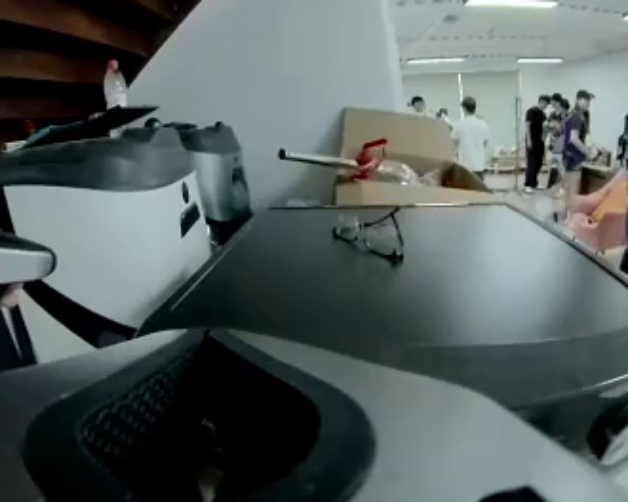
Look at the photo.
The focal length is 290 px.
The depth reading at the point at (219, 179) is 43.7 inches.
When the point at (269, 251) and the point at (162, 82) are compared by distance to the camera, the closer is the point at (269, 251).
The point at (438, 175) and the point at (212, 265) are 49.7 inches apart.
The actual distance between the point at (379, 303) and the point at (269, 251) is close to 8.3 inches.
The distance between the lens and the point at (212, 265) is 17.0 inches.
